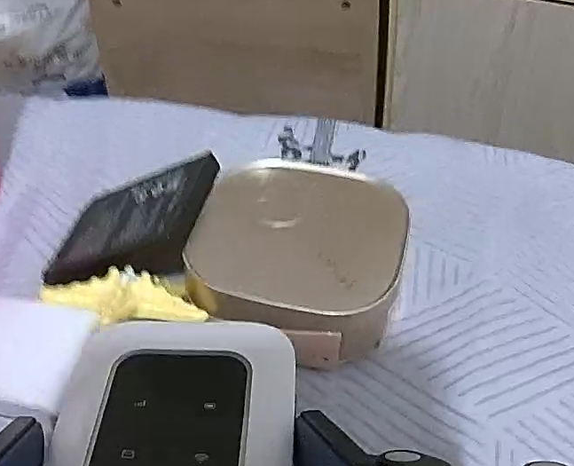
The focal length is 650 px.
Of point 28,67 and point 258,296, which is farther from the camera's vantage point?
point 28,67

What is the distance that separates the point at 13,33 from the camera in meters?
1.114

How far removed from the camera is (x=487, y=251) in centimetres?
25.6

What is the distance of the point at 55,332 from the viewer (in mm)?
191

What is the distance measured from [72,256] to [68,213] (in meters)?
0.045

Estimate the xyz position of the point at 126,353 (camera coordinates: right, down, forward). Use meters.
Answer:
(-0.034, 0.026, 0.138)

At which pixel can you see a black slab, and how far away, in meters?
(141, 217), 0.233 meters

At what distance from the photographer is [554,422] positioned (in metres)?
0.197

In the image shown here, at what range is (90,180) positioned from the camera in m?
0.289

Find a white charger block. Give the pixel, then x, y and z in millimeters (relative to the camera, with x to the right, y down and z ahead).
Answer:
(21,367), at (-77, 39, 180)

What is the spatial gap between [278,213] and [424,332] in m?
0.065

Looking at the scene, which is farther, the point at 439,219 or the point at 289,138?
the point at 289,138

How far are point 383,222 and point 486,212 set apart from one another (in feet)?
0.231

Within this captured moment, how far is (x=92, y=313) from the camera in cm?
20.1

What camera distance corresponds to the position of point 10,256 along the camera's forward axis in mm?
251

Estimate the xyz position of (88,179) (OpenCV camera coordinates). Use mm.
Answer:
(-89, -25, 289)

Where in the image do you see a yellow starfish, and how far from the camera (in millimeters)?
(123, 296), 207 millimeters

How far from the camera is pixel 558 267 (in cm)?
25.1

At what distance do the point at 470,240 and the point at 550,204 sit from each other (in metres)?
0.051

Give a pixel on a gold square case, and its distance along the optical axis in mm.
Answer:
[301,252], 216 mm

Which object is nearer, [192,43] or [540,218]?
[540,218]
